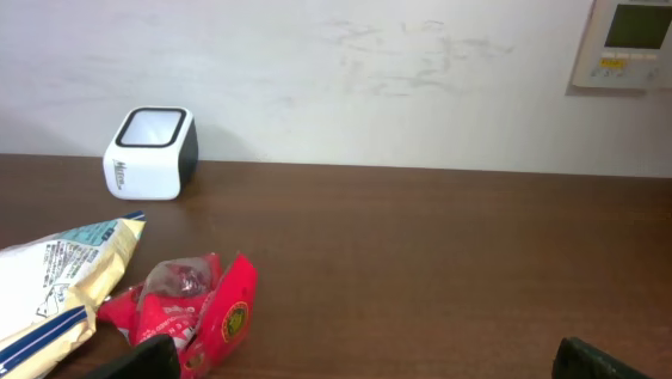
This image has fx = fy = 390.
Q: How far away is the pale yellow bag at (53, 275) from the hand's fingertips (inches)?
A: The pale yellow bag lies roughly 11.6 inches from the fingertips.
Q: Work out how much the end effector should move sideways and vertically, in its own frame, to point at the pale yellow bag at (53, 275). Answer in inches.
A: In the gripper's own frame, pointing the fingers straight at the pale yellow bag at (53, 275) calls for a shift of 9.0 inches left and 3.4 inches down.
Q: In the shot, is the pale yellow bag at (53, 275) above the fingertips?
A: Yes.
